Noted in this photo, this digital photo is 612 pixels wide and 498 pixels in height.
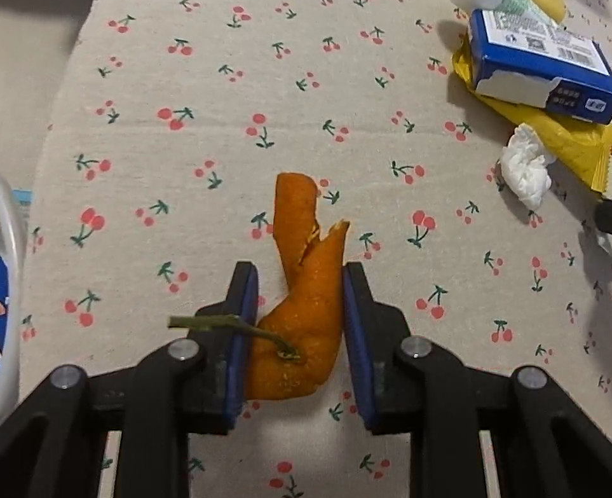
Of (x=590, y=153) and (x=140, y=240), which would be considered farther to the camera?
(x=590, y=153)

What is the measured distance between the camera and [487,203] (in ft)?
0.631

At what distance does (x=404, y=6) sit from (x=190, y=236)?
0.668 feet

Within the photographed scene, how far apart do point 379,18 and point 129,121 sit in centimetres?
16.5

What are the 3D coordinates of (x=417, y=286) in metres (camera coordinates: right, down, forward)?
(0.051, 0.018, 0.173)

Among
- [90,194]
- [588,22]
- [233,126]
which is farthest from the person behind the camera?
[588,22]

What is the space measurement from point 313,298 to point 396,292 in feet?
0.223

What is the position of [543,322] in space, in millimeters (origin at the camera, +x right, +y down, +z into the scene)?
(126, 45, 181)

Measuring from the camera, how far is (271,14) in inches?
7.78

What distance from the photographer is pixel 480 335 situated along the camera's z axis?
0.173 meters

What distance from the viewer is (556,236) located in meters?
0.196

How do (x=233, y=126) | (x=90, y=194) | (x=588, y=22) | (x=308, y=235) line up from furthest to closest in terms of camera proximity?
1. (x=588, y=22)
2. (x=233, y=126)
3. (x=90, y=194)
4. (x=308, y=235)

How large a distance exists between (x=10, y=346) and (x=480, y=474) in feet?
0.594

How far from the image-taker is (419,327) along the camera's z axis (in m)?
0.168

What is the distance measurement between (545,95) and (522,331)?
4.95 inches

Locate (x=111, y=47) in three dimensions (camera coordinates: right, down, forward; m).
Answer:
(-0.108, -0.106, 0.174)

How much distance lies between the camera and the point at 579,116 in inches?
6.97

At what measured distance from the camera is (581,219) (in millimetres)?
204

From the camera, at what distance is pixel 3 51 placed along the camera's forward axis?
18.55 inches

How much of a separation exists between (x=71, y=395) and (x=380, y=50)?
0.730 ft

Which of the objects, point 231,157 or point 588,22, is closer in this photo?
point 231,157

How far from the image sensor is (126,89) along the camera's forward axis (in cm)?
17.0

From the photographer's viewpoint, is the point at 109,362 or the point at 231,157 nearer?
the point at 109,362
